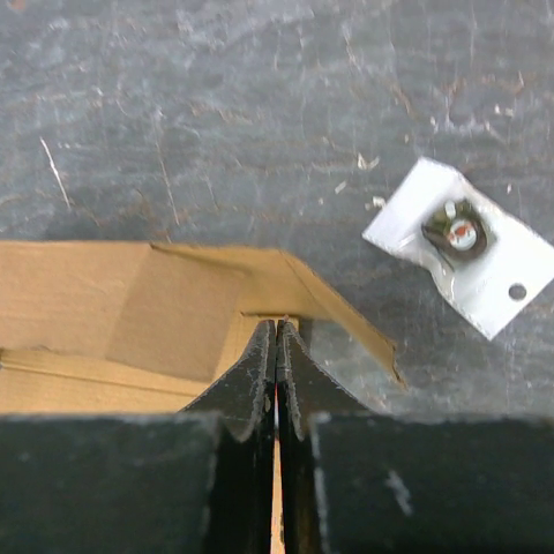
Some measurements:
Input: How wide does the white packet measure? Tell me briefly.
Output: 4.7 cm
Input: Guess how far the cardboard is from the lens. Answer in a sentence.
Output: The cardboard sits about 16.1 cm away.
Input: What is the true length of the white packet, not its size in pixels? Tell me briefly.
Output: Around 8.4 cm, longest side.
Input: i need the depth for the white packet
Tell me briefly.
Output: Maybe 21.1 cm.
